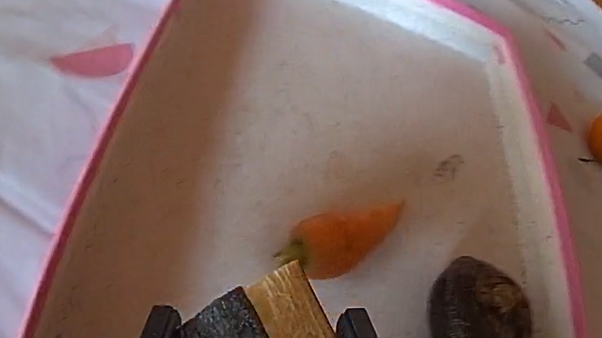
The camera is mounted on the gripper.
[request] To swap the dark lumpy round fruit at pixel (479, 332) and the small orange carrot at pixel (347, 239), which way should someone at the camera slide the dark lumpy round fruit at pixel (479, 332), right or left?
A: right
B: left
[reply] B
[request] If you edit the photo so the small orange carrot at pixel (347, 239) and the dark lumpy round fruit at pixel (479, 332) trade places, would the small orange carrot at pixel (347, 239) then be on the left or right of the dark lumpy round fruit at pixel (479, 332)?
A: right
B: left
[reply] A
